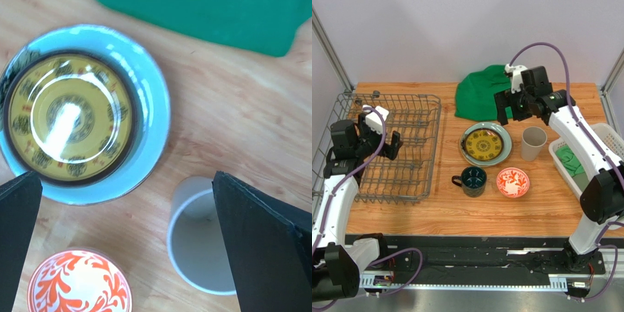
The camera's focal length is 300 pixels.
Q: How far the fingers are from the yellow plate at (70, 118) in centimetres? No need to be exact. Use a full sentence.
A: The yellow plate at (70, 118) sits 20 centimeters from the gripper's fingertips.
